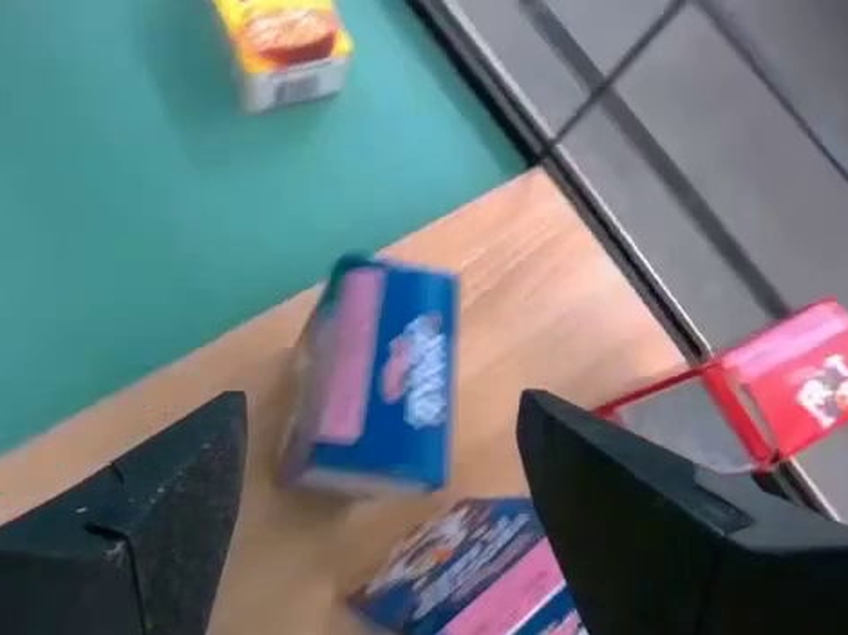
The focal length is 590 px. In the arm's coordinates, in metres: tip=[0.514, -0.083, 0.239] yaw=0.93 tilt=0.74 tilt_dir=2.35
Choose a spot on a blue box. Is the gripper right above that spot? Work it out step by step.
Blue box: at (367, 442)
Spot straight below the gripper: (344, 470)
Offset right in the image ≈ 0.007 m
Offset up in the image ≈ 0.008 m
Image right, in the arm's axes = (cos(yaw), sin(yaw)) = (cos(0.93), sin(0.93)) = (0.598, 0.802)
Image up, in the arm's axes = (-sin(yaw), cos(yaw)) = (-0.802, 0.598)
Move = offset right × image right + offset up × image up = 0.007 × (0.598, 0.802) + 0.008 × (-0.802, 0.598) = (-0.002, 0.010) m
Goal = tip + move = (0.514, -0.083) + (-0.002, 0.010) = (0.512, -0.073) m
Length of the move = √((-0.002)² + 0.010²) = 0.010 m
Lined up (within 0.02 m)? 0.010 < 0.02, so yes
